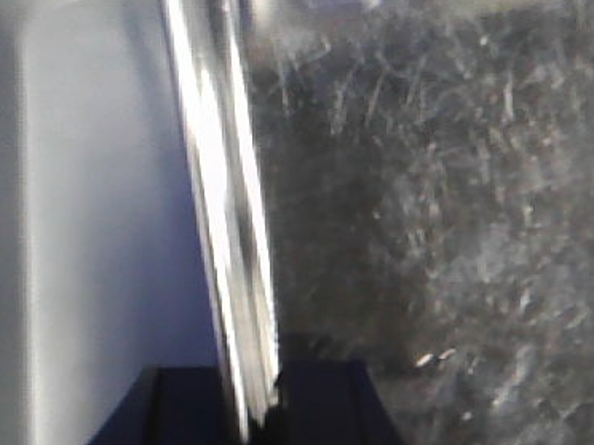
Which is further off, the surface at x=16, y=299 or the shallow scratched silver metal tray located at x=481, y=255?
the surface at x=16, y=299
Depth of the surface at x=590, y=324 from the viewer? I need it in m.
roughly 0.180 metres
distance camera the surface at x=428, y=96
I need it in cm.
roughly 19.8 centimetres
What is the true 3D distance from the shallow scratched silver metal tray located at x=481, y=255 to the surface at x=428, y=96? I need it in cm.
roughly 4.3 centimetres
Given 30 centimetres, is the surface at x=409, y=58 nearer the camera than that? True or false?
true
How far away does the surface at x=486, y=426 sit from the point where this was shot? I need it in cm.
roughly 16.8 centimetres
